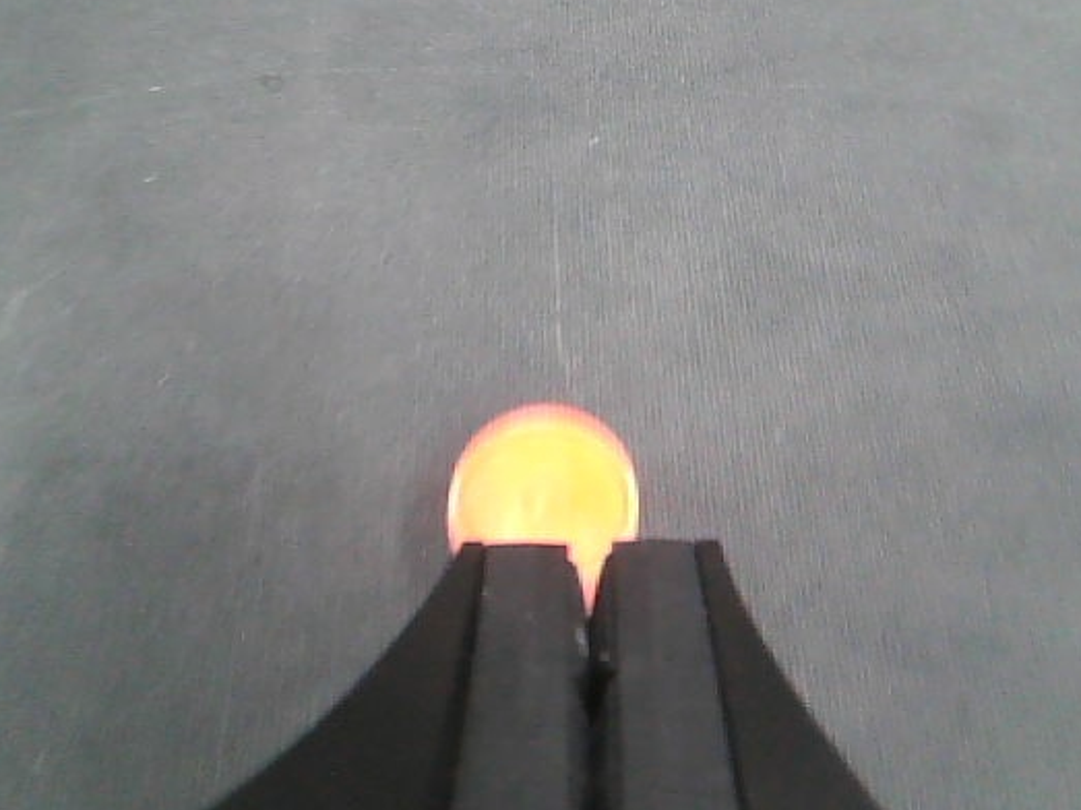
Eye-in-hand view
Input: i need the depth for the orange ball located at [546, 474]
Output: Approx. 25.8 cm.
